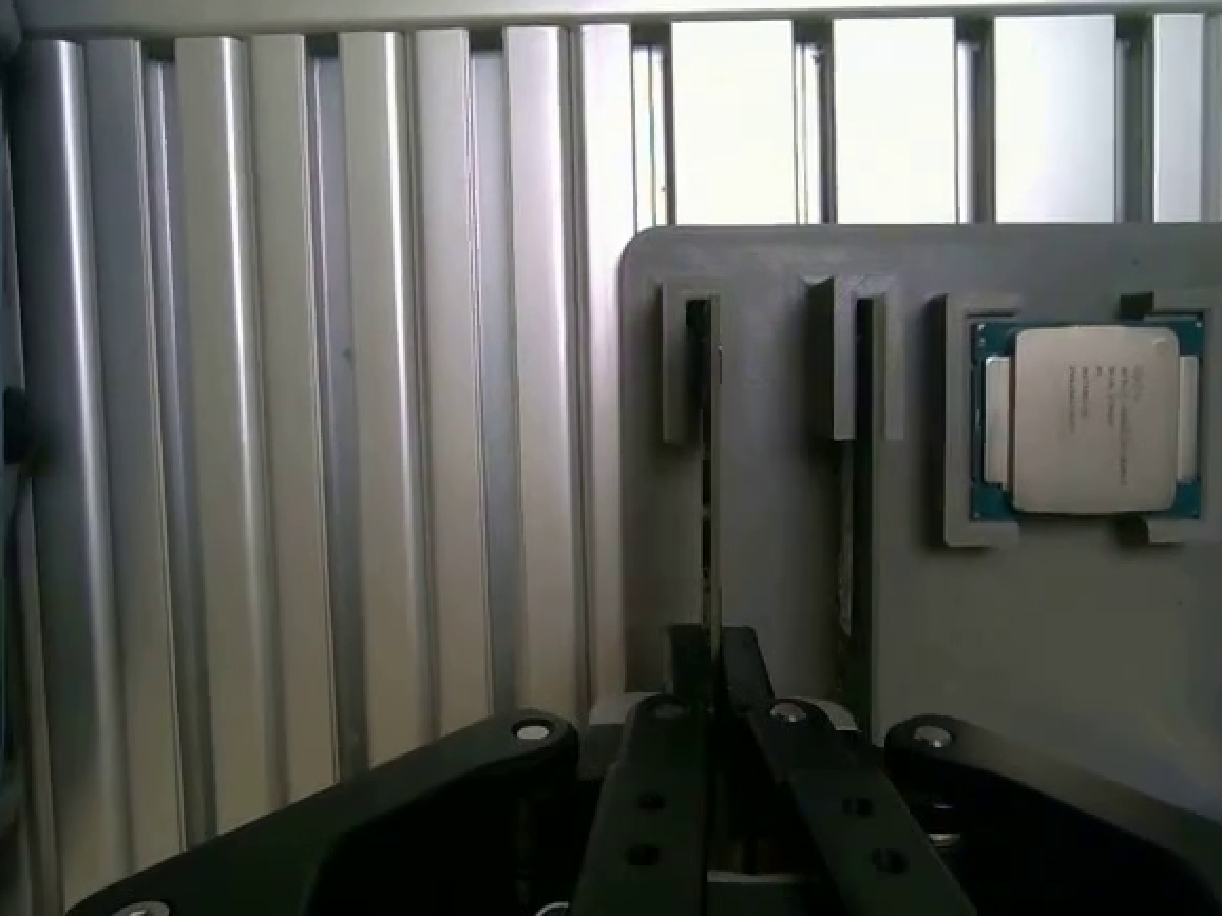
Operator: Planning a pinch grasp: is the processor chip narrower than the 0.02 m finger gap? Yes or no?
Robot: No.
